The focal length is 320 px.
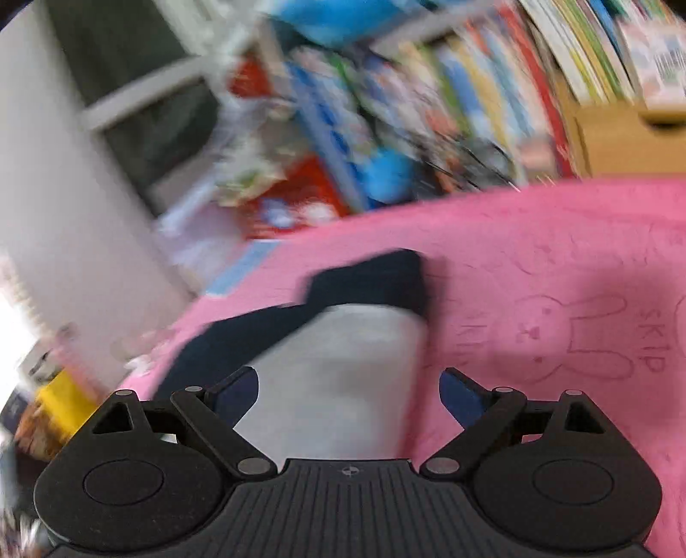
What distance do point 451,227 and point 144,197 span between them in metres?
0.659

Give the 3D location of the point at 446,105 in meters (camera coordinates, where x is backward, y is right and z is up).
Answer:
(-0.352, 0.125, 0.248)

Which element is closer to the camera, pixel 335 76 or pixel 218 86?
pixel 335 76

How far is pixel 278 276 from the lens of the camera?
517mm

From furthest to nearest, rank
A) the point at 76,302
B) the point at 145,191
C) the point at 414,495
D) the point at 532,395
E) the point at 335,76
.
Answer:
the point at 145,191
the point at 76,302
the point at 335,76
the point at 532,395
the point at 414,495

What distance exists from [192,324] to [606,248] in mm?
646

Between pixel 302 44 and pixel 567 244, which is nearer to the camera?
pixel 567 244

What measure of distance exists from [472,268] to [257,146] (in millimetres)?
369

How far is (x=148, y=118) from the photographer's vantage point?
581mm

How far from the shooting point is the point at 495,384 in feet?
0.622

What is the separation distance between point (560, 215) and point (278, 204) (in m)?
0.501

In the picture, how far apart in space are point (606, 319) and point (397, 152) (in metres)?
0.345

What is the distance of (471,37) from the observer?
0.263 m

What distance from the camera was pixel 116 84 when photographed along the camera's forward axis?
0.504 meters

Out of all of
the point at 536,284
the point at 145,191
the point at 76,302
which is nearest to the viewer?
the point at 536,284

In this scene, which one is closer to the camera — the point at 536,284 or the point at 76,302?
the point at 536,284

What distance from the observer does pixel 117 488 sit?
0.040 meters

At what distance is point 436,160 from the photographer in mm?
408

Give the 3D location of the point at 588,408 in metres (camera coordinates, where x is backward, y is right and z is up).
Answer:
(-0.069, 0.068, -0.032)

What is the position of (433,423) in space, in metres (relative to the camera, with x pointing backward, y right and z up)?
(-0.192, 0.053, -0.083)

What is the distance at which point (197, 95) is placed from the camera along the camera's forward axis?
0.658m

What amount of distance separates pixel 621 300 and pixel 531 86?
25.8cm

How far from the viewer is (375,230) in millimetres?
453
